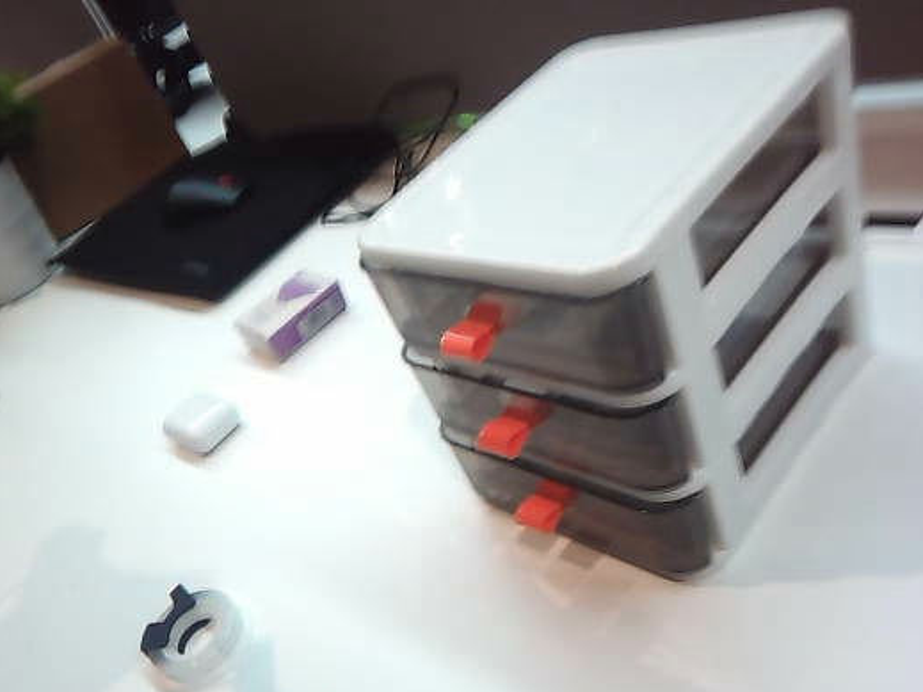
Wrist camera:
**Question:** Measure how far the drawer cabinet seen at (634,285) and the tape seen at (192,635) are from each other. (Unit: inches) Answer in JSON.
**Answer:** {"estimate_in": 11.5}

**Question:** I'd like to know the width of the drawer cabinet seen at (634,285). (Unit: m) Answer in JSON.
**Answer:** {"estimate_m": 0.207}

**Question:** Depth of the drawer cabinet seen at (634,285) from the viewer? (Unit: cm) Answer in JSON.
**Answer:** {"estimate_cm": 25.1}

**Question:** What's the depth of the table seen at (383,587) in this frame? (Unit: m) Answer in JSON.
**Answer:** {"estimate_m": 0.402}

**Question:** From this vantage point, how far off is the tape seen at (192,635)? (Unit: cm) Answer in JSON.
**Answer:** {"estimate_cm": 42.6}

